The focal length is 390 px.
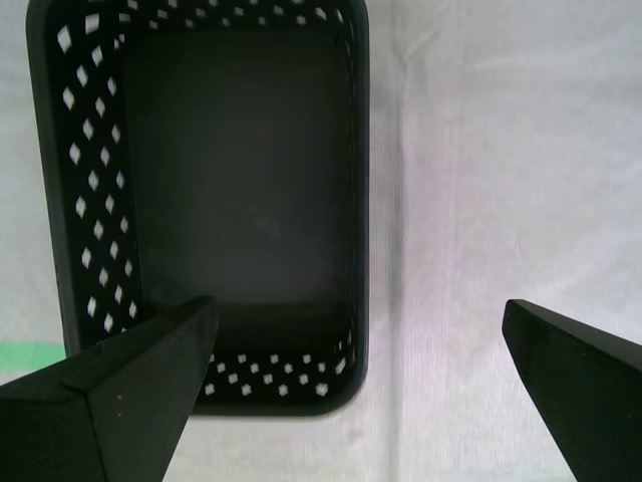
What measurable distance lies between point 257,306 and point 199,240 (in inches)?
1.97

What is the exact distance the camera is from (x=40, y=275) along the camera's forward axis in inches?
8.98

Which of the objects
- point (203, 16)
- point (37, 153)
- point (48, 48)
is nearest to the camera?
point (48, 48)

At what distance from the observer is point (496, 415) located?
233 mm

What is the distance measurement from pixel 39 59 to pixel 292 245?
0.137 m

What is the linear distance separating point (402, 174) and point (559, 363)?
14.2 cm

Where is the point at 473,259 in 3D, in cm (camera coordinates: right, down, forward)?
(8.2, 0.9, 21.8)

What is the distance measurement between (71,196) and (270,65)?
0.115m

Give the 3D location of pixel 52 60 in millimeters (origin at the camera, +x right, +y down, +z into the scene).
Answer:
(-114, -76, 160)

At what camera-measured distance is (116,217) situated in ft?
0.665

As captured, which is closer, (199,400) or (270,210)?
(199,400)

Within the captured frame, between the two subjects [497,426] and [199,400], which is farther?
[497,426]

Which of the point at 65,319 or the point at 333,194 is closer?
the point at 65,319

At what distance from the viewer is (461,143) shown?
0.681 ft

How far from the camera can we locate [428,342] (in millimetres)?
227

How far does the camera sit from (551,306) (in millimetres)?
221

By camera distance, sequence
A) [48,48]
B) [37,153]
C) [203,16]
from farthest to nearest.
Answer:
1. [37,153]
2. [203,16]
3. [48,48]

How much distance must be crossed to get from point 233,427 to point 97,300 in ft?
0.372

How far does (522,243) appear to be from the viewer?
0.707 feet

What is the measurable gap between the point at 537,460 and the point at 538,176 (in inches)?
6.75

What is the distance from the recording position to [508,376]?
229 millimetres

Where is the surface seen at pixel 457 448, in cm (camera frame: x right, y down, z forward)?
(8.0, 12.5, 23.7)

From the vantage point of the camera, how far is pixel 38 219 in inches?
8.76
